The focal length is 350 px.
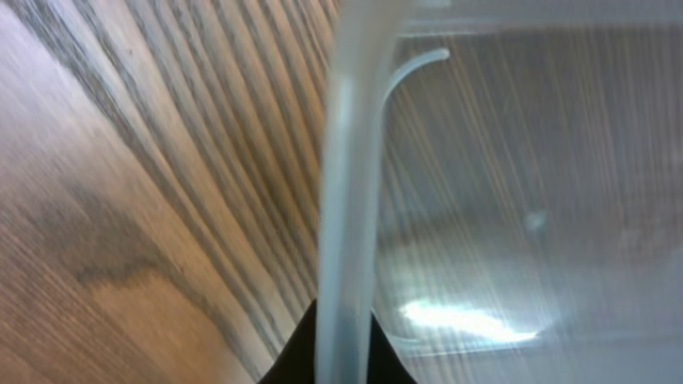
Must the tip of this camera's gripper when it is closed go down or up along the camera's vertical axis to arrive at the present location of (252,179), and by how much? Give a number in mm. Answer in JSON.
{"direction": "up", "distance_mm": 39}

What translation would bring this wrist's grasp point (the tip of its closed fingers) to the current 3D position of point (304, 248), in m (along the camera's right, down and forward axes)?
(-0.016, -0.009, 0.063)

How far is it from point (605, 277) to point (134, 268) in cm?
23.3

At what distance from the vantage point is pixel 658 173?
0.158 m

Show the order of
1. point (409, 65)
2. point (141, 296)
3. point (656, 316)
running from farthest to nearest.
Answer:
point (656, 316) > point (141, 296) > point (409, 65)

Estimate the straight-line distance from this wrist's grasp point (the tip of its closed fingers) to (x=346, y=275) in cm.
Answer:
7.0

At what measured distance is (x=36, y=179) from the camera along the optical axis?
137 mm

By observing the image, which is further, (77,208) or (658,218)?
(658,218)

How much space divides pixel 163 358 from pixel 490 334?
0.570 feet

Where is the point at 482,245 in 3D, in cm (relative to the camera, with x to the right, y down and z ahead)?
(6.7, 2.5, 16.5)

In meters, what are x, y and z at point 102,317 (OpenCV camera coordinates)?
(-0.115, 0.059, 0.164)

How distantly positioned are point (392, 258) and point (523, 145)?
0.076 m

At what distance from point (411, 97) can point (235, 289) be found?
11.8 cm

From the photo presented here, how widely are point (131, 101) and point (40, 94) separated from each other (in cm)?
3.2

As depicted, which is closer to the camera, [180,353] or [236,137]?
[236,137]

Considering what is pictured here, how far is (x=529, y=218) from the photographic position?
162mm

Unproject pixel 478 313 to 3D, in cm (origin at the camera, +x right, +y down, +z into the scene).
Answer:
(7.2, 6.3, 18.1)

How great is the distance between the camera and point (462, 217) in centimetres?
15.9

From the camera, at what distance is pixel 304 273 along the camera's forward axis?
0.538 ft

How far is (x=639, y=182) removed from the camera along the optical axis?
15.9cm

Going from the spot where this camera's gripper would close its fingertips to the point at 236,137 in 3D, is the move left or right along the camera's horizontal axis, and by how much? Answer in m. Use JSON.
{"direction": "left", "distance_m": 0.041}

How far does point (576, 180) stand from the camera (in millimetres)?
156

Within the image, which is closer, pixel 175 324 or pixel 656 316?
pixel 175 324

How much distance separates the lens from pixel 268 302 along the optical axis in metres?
0.169

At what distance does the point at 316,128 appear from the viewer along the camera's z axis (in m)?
0.138

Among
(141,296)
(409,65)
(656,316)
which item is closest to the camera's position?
(409,65)

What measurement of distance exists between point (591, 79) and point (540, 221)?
0.211ft
